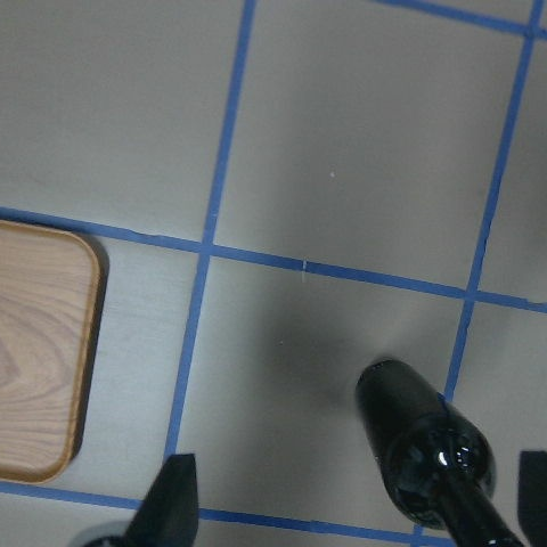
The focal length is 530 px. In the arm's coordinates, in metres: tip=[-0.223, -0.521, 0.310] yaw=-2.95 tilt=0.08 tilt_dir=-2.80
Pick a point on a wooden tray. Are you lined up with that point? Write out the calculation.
Wooden tray: at (25, 284)
Going straight down, the gripper lands at: (300, 306)
Error right in the image ≈ -0.235 m
Error up in the image ≈ 0.024 m
Image right, in the arm's axes = (cos(yaw), sin(yaw)) = (cos(-2.95), sin(-2.95)) = (-0.982, -0.190)
Image up, in the arm's axes = (-sin(yaw), cos(yaw)) = (0.190, -0.982)
Move = error right · image right + error up · image up = -0.235 · (-0.982, -0.190) + 0.024 · (0.190, -0.982) = (0.235, 0.021) m
New position = tip + move = (-0.223, -0.521) + (0.235, 0.021) = (0.012, -0.500) m
Length of the move = √(0.235² + 0.021²) = 0.236 m
Lined up (within 0.02 m)? 0.236 ≥ 0.02, so no
